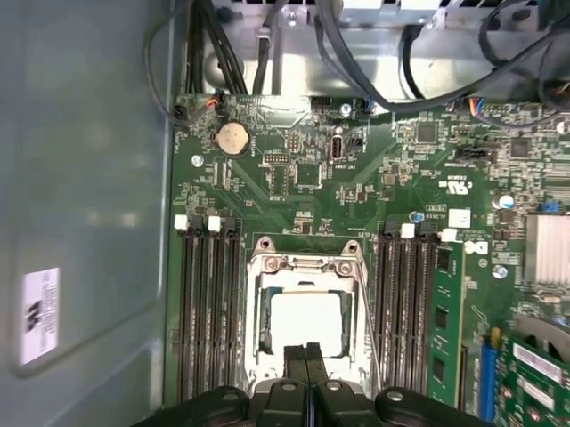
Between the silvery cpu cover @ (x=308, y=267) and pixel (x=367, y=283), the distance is 1.5 inches.
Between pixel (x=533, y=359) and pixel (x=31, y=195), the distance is 9.1 inches.
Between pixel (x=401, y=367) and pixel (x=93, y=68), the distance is 9.1 inches.
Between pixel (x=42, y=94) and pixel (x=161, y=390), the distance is 7.5 inches.
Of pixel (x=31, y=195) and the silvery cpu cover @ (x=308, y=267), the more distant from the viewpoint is the silvery cpu cover @ (x=308, y=267).
